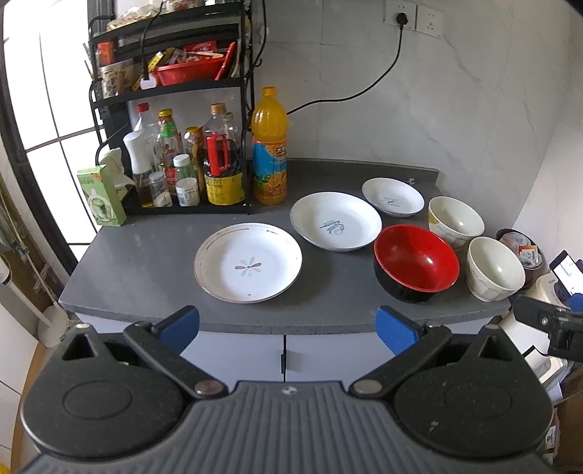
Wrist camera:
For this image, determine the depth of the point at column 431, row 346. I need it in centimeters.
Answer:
roughly 7.5 cm
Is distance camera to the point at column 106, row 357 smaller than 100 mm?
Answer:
yes
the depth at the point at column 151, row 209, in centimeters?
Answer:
roughly 63.3 cm
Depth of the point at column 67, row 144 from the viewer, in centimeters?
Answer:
roughly 69.8 cm
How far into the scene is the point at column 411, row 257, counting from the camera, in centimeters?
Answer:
roughly 51.0 cm
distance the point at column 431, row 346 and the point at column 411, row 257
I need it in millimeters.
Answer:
roughly 480 mm
